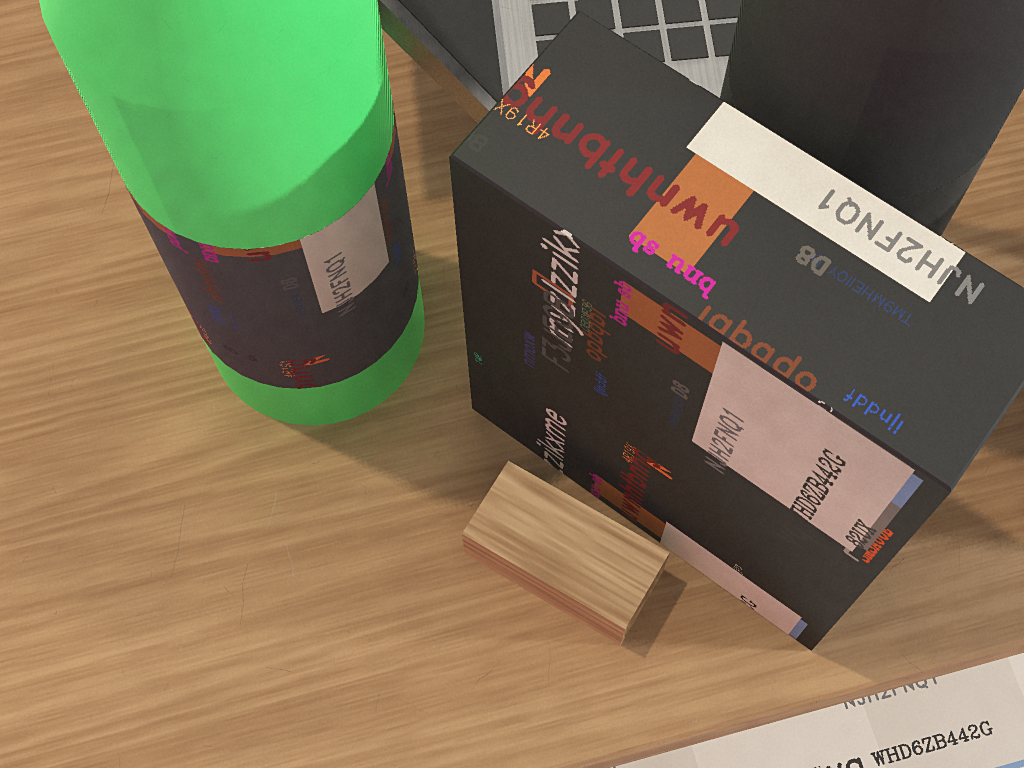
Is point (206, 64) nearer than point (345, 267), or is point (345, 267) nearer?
point (206, 64)

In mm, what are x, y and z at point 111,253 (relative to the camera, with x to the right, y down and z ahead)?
(-168, -55, 624)

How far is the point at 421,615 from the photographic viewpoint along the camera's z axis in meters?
0.566

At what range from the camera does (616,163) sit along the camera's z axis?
41.1 centimetres

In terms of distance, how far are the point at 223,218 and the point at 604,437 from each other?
15.8 centimetres

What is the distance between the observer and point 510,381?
0.537 metres

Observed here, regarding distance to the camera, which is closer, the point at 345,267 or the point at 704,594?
the point at 345,267

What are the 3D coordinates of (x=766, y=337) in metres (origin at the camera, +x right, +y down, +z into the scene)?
(0.067, -0.012, 0.392)

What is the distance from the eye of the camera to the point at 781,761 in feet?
4.321

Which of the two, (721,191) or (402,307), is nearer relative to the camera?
(721,191)

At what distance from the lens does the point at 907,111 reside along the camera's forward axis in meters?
0.410

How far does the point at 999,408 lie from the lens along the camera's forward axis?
1.259ft

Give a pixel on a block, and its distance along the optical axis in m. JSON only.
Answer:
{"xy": [564, 552], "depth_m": 0.546}

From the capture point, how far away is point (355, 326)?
1.720ft

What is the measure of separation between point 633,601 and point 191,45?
0.266 meters

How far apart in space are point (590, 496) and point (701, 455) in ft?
0.388

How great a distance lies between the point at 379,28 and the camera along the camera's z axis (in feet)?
1.378

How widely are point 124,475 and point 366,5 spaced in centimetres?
26.2
